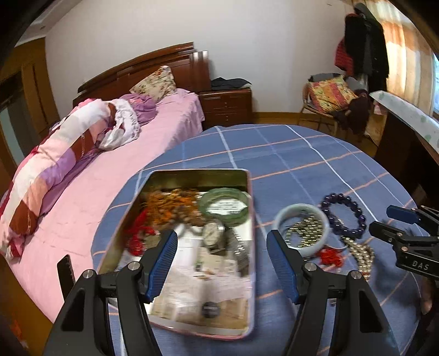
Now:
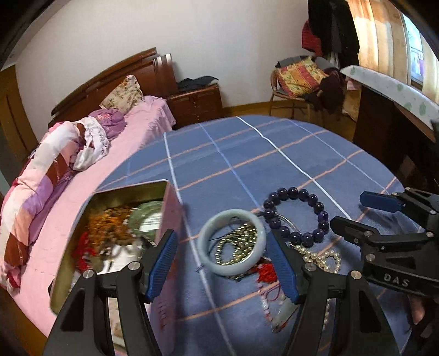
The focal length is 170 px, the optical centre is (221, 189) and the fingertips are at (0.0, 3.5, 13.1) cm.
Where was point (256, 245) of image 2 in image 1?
[323, 234]
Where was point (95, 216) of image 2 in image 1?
[153, 194]
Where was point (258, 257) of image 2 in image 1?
[323, 243]
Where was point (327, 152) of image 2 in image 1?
[362, 170]
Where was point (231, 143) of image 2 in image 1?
[285, 148]
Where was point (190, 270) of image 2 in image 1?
[263, 253]
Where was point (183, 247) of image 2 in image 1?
[255, 232]
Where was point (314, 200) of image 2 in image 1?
[355, 206]
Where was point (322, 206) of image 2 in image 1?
[361, 212]
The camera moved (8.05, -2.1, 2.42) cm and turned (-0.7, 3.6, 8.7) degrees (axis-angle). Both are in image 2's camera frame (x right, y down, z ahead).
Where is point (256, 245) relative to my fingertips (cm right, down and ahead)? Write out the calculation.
Same point in image 1: (323, 234)
Lens distortion: too large to triangulate
Depth: about 14.4 cm
Right of the camera: about 3.2 cm
Down from the camera: about 5.1 cm
From the fingertips = (right, down, depth) - fingertips = (3.2, 5.1, 14.4) - (0.0, 3.5, 13.1) = (3.2, 1.6, 1.3) cm
Is that point where the fingertips would close? no
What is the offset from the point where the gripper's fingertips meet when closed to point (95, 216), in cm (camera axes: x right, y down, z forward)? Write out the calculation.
Same point in image 1: (153, 194)
Lens distortion: too large to triangulate
Depth: about 20.9 cm
Right of the camera: about -19.8 cm
Down from the camera: about 4.2 cm
From the fingertips = (right, down, depth) - fingertips = (-19.8, 4.2, 20.9) - (0.0, 3.5, 13.1) = (-19.8, 0.7, 7.8) cm
Is that point where the fingertips would close? no
